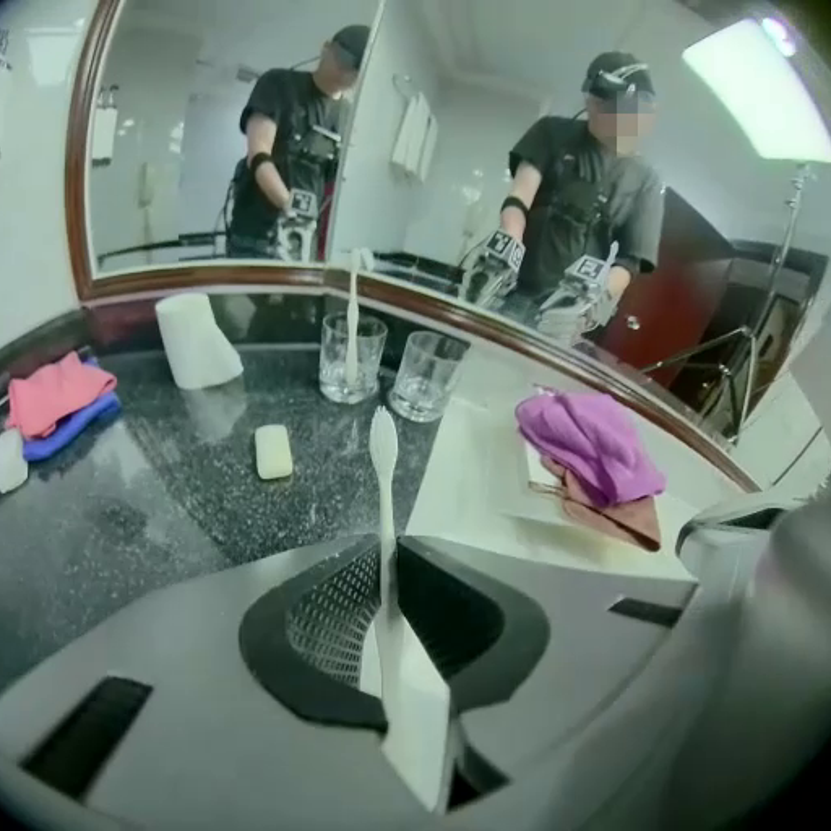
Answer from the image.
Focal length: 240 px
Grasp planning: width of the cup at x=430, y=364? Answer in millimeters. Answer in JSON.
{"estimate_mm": 68}
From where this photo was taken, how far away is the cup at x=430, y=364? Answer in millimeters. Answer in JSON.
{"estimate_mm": 266}
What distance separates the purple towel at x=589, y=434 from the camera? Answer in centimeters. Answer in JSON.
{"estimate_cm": 20.5}
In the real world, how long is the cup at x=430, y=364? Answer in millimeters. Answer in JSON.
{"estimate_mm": 115}
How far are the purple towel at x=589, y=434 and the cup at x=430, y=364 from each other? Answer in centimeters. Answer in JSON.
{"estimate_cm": 18.4}
